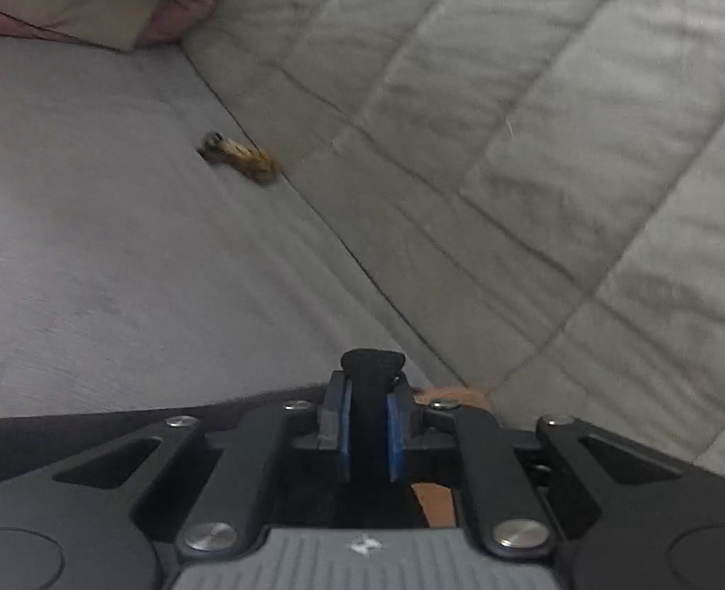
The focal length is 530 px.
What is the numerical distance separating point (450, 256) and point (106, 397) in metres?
0.278

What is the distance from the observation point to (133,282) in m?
0.314

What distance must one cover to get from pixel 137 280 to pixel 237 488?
0.928ft

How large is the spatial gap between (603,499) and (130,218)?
370mm

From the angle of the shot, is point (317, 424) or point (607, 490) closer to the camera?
point (607, 490)

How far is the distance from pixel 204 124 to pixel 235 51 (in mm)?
145

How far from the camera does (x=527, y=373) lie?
1.204ft

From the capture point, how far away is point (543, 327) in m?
0.368

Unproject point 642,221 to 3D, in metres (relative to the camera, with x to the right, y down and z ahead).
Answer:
(0.198, -0.049, 0.331)

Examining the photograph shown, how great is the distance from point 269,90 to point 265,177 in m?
0.136

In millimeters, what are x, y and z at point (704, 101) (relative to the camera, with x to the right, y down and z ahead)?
(252, -137, 306)

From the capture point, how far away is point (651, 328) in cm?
32.2

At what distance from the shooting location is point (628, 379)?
12.92 inches

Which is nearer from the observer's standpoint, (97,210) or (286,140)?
(97,210)

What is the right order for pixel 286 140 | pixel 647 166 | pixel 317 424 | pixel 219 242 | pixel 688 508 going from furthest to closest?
pixel 286 140 → pixel 219 242 → pixel 647 166 → pixel 317 424 → pixel 688 508

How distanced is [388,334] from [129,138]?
297mm

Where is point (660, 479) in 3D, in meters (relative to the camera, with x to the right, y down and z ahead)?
(0.046, 0.029, 0.068)

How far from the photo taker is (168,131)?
48.8 cm

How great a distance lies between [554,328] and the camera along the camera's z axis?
0.364 m

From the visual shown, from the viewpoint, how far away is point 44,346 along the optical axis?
0.244 m

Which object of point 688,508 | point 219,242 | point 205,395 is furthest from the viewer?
point 219,242

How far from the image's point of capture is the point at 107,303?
0.291 m

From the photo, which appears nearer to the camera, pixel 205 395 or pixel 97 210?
pixel 205 395
